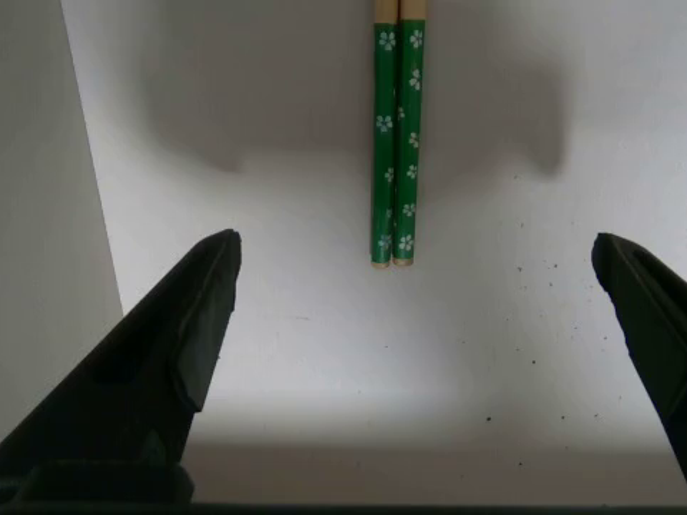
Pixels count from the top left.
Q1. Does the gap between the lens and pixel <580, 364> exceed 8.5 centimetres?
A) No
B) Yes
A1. B

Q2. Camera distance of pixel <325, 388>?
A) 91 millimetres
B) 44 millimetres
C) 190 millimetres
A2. C

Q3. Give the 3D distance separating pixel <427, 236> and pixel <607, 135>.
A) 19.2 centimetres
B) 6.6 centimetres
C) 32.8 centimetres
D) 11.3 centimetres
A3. B

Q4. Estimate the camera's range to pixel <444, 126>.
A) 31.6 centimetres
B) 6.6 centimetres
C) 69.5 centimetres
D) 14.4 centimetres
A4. D

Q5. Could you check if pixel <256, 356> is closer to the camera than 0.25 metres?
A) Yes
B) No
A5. A

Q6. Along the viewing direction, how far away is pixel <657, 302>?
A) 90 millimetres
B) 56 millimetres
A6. A

